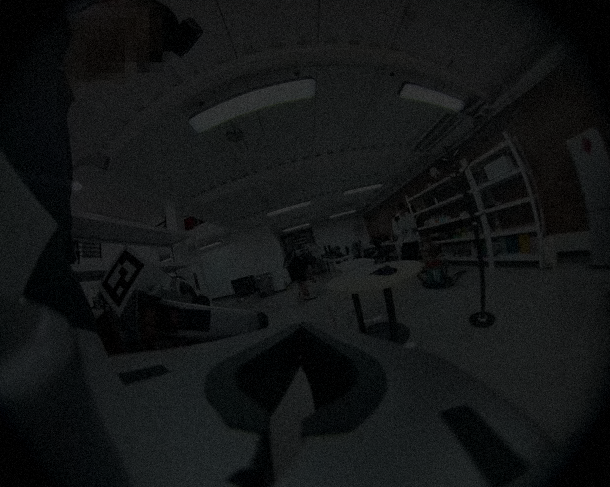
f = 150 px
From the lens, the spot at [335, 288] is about 4.4 feet away.
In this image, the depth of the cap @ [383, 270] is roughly 4.2 feet.
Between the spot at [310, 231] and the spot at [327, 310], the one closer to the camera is the spot at [327, 310].
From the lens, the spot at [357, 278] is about 4.8 feet away.
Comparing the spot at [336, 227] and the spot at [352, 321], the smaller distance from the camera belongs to the spot at [352, 321].
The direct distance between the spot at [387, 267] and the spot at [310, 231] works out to 14.9 feet.
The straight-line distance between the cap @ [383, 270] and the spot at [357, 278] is 0.9 feet.
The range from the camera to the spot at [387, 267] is 4.2 feet.
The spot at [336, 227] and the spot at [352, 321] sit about 13.7 feet from each other.
